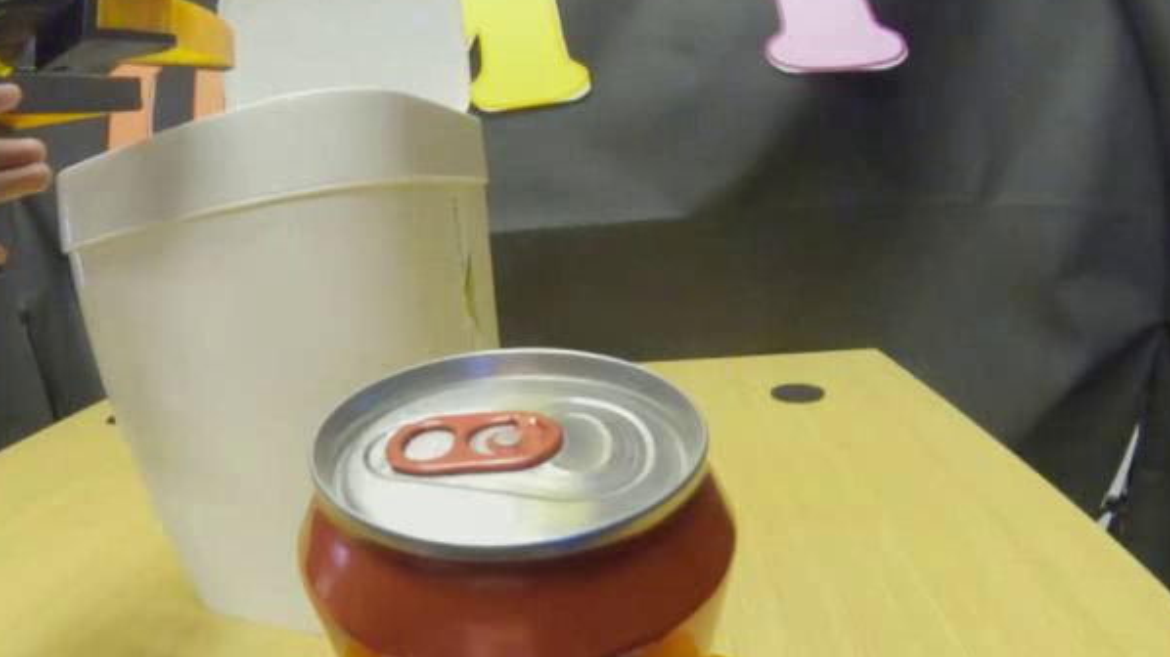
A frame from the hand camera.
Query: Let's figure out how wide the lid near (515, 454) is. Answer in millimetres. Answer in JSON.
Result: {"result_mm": 55}
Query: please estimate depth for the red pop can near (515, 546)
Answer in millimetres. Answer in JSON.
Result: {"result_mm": 68}
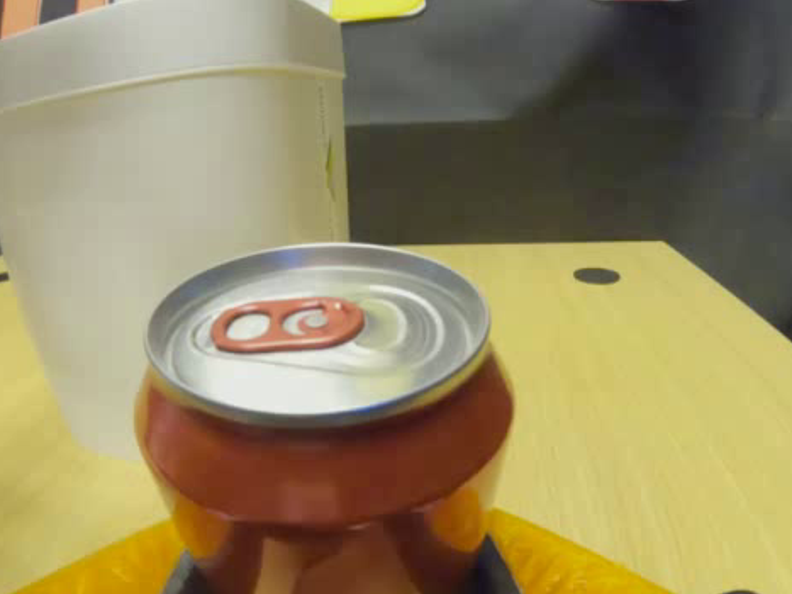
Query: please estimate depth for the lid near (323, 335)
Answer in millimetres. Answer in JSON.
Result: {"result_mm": 83}
